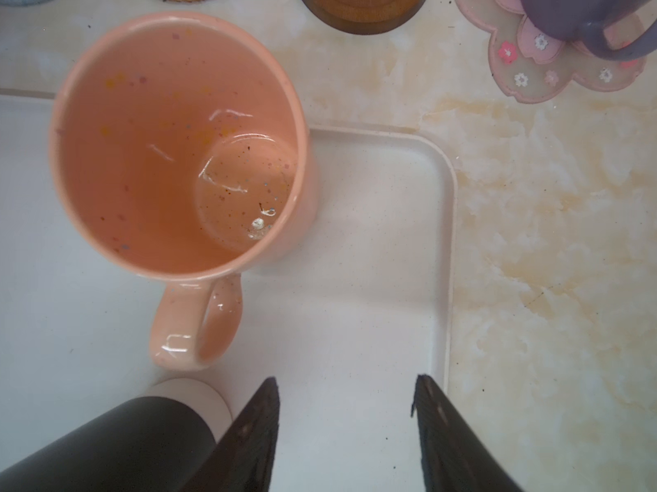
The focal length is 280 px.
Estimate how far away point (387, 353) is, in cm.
18.9
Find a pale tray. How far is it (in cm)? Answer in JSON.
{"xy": [344, 329], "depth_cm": 18.9}
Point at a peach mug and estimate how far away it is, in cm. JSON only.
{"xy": [204, 140], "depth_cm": 16.8}
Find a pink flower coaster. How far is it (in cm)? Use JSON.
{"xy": [536, 64], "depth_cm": 20.6}
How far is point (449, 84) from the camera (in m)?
0.20
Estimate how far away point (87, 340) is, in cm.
18.0
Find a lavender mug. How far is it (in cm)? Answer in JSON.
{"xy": [568, 19], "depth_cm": 18.4}
